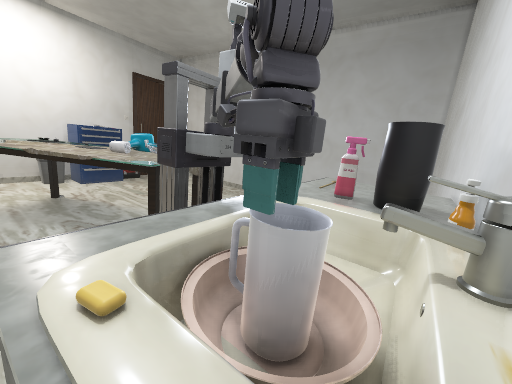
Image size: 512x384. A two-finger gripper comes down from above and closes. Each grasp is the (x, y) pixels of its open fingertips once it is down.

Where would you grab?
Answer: [[74, 319], [123, 288]]

